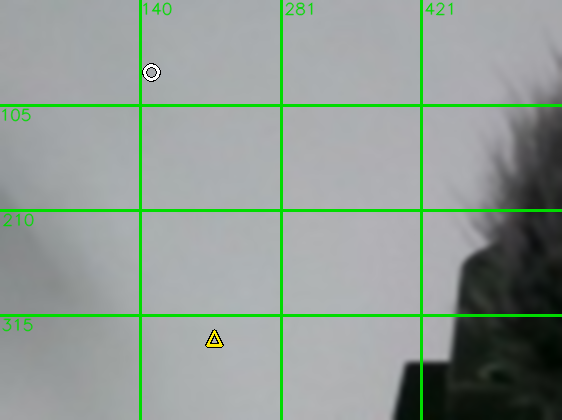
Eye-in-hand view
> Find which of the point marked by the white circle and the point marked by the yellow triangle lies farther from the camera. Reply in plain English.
That would be the point marked by the white circle.
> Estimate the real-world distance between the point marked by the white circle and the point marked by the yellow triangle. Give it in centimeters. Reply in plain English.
It's about 16.1cm.
